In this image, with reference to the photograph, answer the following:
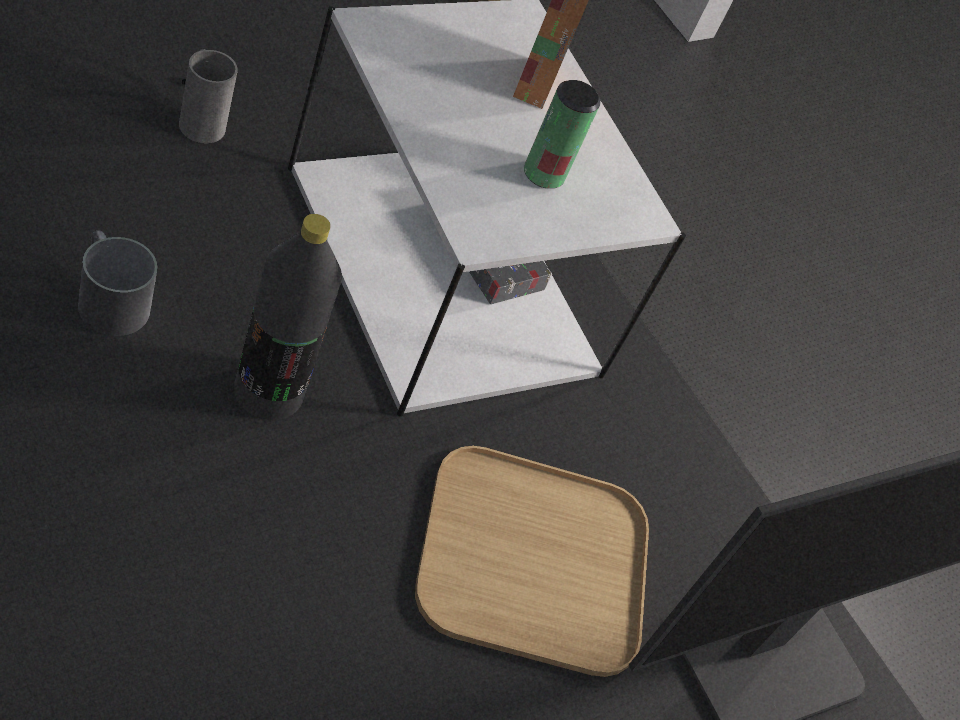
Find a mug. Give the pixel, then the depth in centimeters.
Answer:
(116,273), 179.8 centimeters

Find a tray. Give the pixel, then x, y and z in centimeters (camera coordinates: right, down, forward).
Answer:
(534, 562), at (6.6, 24.7, 173.1)

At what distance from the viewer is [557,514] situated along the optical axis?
5.855 feet

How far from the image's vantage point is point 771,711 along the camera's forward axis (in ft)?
5.54

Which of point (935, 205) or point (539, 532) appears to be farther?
point (935, 205)

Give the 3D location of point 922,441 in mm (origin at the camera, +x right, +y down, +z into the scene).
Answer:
(988, 182, 3173)

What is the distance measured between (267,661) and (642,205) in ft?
2.30

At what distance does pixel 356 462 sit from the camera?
1.75 metres

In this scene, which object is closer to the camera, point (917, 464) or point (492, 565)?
point (917, 464)

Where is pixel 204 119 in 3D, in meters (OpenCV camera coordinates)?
(-0.382, -0.334, 1.972)

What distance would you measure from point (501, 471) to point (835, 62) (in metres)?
2.59

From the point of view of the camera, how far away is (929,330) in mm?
3409

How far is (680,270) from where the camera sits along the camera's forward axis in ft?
10.79

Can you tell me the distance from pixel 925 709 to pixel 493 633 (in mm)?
1412

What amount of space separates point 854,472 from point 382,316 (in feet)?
5.01

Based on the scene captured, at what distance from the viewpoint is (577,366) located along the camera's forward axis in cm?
193.4

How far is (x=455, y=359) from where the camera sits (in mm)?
1880

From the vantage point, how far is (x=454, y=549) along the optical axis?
1.71m

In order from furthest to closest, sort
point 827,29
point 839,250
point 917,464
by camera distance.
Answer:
point 827,29 → point 839,250 → point 917,464
